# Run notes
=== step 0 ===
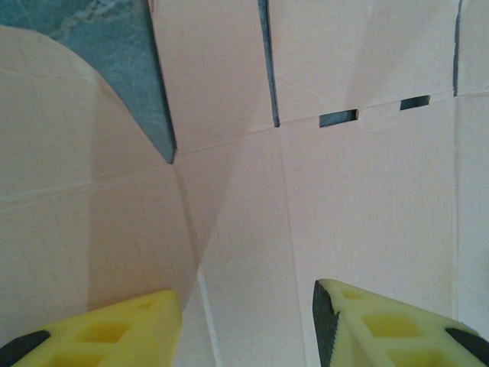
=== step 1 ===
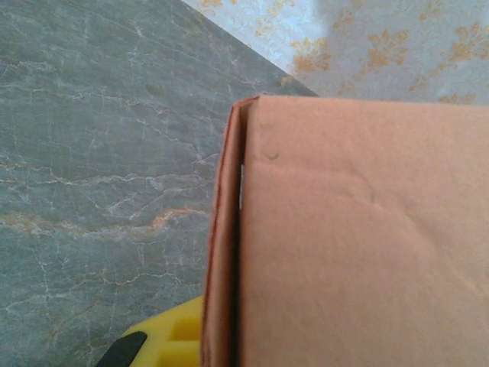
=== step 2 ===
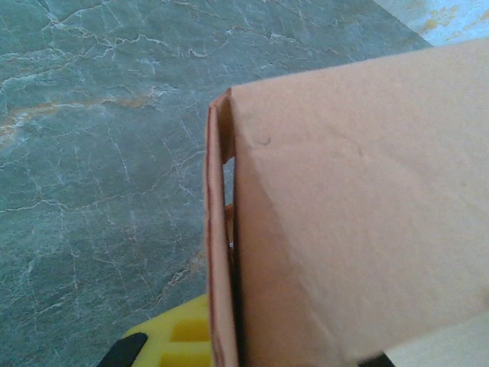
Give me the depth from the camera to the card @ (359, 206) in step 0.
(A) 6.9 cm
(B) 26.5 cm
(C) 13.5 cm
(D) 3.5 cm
(C)
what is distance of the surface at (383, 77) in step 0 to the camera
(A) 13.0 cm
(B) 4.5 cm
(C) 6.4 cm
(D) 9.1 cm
(A)
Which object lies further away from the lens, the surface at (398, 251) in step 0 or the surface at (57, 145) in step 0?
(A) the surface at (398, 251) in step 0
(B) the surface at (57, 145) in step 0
(A)
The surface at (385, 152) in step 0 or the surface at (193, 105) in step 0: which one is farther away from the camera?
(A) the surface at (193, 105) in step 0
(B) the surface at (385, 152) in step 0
(B)
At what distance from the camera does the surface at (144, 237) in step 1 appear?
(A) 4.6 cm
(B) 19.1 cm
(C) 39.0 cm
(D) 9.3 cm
(B)
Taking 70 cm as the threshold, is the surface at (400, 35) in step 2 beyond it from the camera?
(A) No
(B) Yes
(A)
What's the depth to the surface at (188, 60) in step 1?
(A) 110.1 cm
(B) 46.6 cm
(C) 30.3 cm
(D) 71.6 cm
(C)
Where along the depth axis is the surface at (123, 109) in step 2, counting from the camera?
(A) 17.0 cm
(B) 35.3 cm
(A)
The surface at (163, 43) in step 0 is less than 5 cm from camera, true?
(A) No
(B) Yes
(A)
